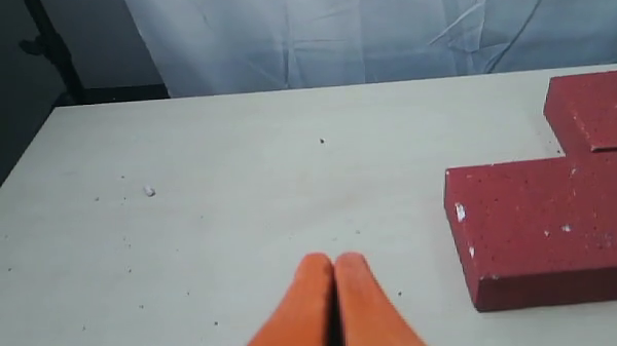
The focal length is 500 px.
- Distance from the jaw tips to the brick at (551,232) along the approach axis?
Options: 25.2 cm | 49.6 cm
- 25.2 cm
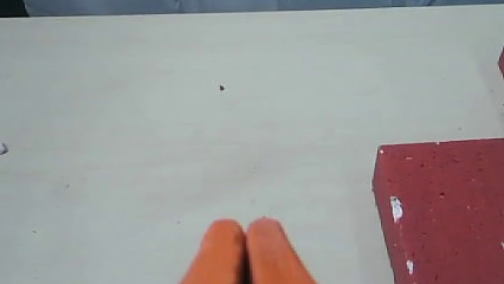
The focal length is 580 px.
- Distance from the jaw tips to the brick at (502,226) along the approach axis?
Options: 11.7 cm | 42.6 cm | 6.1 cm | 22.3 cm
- 22.3 cm
